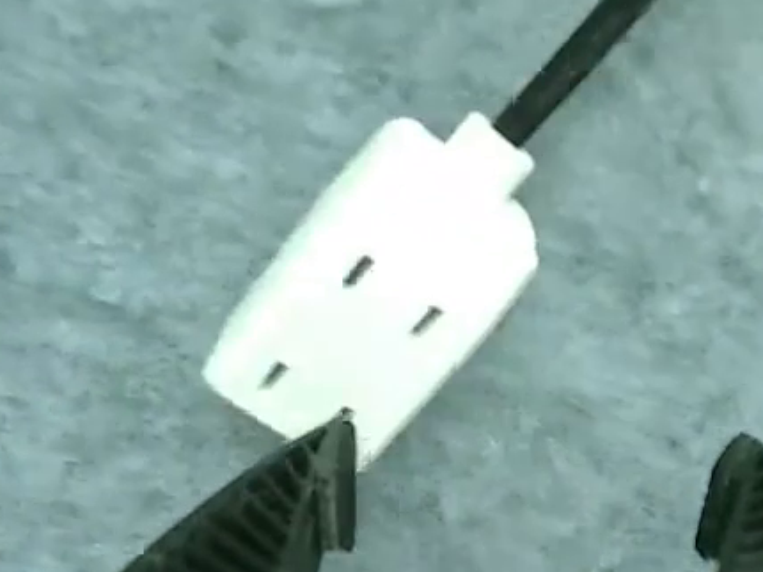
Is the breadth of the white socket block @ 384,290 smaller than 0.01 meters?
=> No
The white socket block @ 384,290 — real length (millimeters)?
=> 56 millimeters
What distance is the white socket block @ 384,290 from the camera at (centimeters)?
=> 11.4 centimeters
